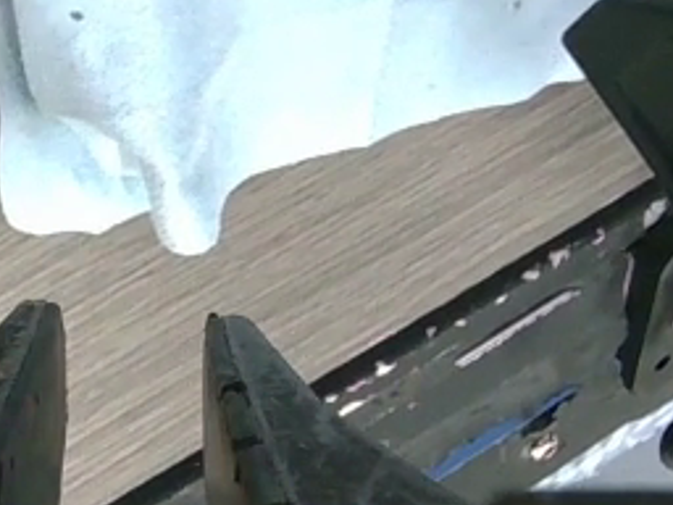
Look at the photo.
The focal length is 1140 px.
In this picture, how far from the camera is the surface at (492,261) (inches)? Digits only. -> 10.7
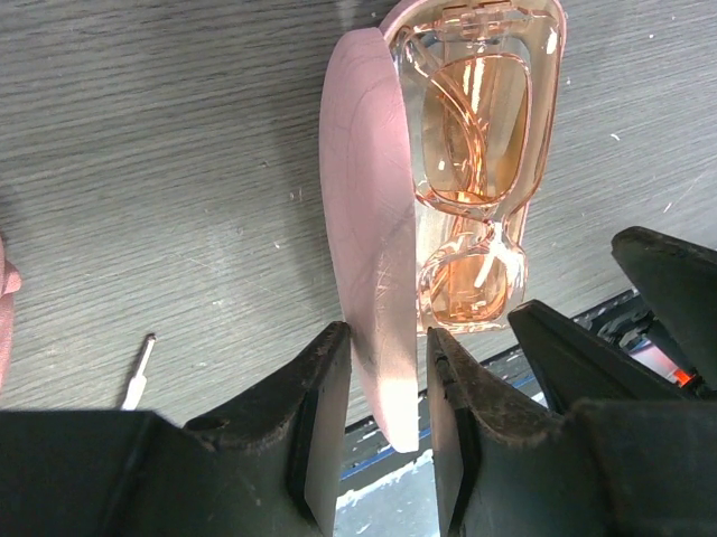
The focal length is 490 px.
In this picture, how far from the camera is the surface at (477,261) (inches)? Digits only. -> 7.3
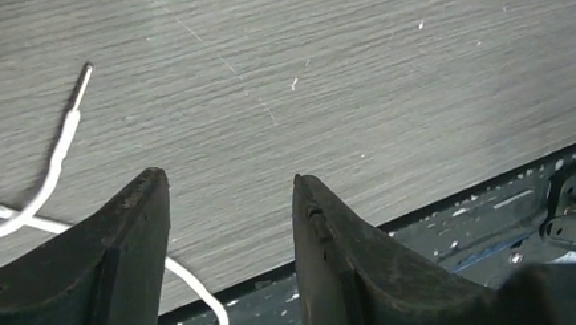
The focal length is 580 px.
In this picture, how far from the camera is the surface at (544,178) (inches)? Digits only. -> 17.5
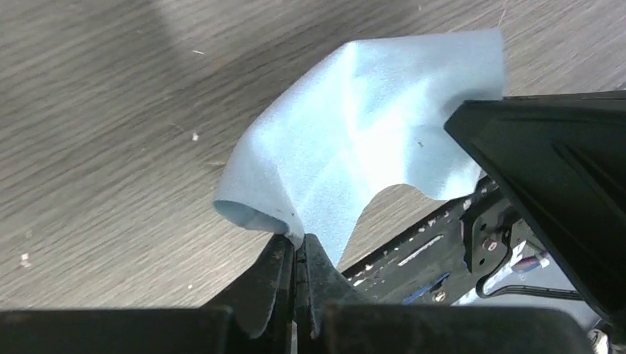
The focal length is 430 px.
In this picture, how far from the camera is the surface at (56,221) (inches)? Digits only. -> 6.2
